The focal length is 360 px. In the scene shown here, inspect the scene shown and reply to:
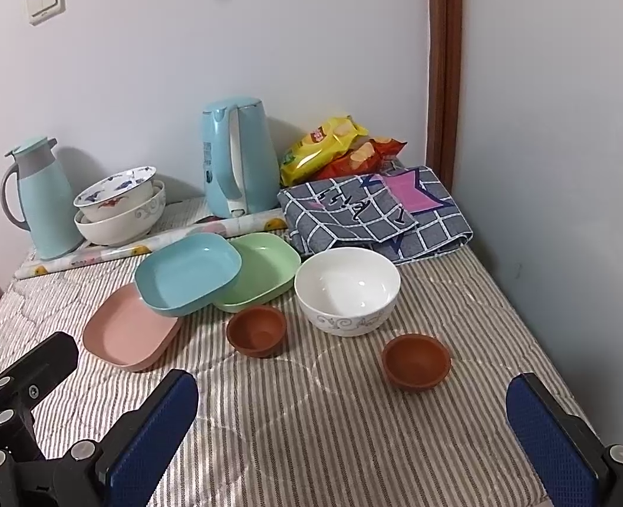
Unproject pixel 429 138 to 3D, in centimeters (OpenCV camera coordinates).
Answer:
(26.3, -26.4, 76.5)

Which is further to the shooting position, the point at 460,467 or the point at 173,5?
the point at 173,5

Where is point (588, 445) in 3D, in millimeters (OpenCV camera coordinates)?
(65, 46, 58)

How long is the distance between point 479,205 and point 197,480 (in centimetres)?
68.1

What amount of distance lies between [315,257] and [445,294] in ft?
0.589

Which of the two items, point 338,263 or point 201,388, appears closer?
point 201,388

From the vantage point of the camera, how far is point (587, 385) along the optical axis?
40.2 cm

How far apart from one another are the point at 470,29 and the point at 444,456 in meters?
0.706

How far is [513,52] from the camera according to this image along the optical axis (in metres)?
0.456

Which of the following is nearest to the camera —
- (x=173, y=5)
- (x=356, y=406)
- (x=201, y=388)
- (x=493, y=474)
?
(x=493, y=474)

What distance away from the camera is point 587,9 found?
0.276m

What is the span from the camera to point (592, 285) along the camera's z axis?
390 mm

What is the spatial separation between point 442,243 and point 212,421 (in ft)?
1.273

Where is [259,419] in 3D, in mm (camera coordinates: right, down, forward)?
(-56, 166, 338)

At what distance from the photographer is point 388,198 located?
22.17 inches

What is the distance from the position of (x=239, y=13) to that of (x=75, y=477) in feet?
2.404

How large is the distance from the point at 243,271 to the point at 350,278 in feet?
0.544

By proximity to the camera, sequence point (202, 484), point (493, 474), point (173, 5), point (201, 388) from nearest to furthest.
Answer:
point (493, 474), point (202, 484), point (201, 388), point (173, 5)

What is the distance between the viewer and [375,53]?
658mm

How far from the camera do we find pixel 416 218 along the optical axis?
0.551 meters

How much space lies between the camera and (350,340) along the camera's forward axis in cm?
41.5

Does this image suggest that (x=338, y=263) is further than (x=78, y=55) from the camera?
No

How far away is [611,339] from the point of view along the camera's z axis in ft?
1.159
